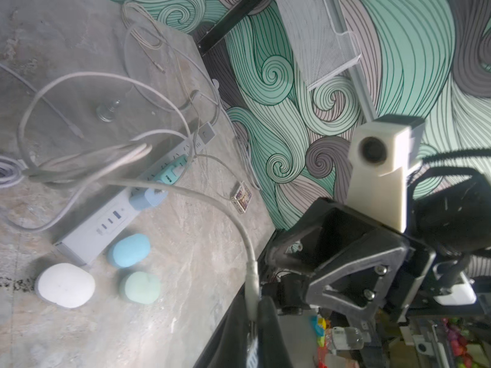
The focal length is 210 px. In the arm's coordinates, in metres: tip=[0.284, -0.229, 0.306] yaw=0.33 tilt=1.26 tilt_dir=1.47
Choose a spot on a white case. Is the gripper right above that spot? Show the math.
White case: pixel (65, 284)
Going straight down, the gripper lands at: (53, 322)
Error right in the picture ≈ -0.010 m, after correcting for the viewing angle (in raw pixels, the point is right of the landing spot)
Error up in the picture ≈ 0.036 m
Picture right, in the arm's axes = (cos(yaw), sin(yaw)) = (cos(0.33), sin(0.33)) = (0.946, 0.324)
Picture up, in the arm's axes = (-sin(yaw), cos(yaw)) = (-0.324, 0.946)
Move = error right · picture right + error up · picture up = -0.010 · (0.946, 0.324) + 0.036 · (-0.324, 0.946) = (-0.021, 0.031) m
Goal = tip + move = (0.284, -0.229) + (-0.021, 0.031) = (0.263, -0.198) m
Distance to move = √((-0.021)² + 0.031²) = 0.037 m
Lined up (within 0.02 m)? 0.037 ≥ 0.02, so no
